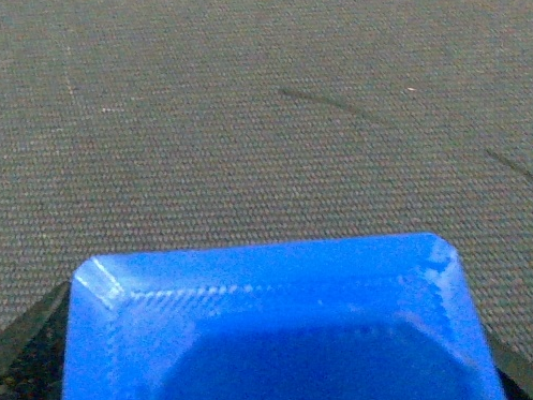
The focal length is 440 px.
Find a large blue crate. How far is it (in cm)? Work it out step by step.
Location: (345, 345)
Opposite edges: (67, 343), (486, 343)
Apparent span = 486 − 67 = 419 px
Physical span ≈ 5.7 cm
Distance from the camera = focal length × physical span ÷ apparent span = 440 × 5.7 ÷ 419 = 6.0 cm
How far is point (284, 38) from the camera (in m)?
0.171
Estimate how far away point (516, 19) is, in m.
0.172
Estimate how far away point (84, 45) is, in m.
0.171
